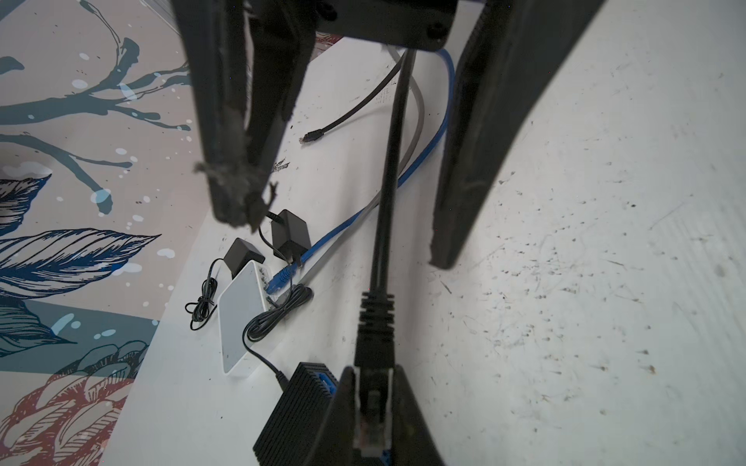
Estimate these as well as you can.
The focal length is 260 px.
Measured at the fingertips, my distance to the small white box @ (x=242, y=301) is 24 cm.
